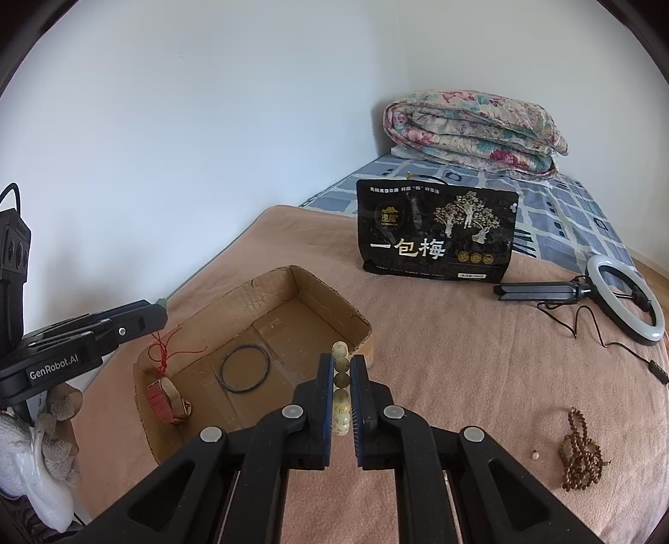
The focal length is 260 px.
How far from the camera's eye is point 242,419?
24.1cm

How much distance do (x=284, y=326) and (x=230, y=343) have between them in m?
0.081

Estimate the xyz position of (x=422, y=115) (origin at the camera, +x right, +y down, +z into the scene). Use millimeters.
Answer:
(334, -614, 843)

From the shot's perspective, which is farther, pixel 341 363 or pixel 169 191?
pixel 169 191

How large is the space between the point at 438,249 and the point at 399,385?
20.5 centimetres

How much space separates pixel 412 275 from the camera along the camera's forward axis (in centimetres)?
40.2

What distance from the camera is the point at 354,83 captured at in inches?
30.33

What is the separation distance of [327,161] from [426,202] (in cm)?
52.4

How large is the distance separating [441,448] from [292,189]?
0.699 meters

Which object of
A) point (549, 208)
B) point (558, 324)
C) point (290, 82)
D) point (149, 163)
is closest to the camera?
point (558, 324)

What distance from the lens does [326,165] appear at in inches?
30.68

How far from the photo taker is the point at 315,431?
2.76 inches

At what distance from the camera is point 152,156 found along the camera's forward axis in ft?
1.132

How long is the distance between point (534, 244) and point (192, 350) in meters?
0.677

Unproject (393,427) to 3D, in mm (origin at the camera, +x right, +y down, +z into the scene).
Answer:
(18, 48, 69)

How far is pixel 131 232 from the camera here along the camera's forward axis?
0.353 meters

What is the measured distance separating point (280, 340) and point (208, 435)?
26.6cm

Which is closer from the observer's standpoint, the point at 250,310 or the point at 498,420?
the point at 498,420

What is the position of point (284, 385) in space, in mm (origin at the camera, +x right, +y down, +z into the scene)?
(-58, 128, 273)

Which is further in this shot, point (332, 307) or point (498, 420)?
point (332, 307)

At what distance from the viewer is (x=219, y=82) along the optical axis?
0.395 metres

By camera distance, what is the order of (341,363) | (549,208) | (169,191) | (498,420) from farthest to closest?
(549,208)
(169,191)
(498,420)
(341,363)

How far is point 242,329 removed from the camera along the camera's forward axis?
0.343 metres
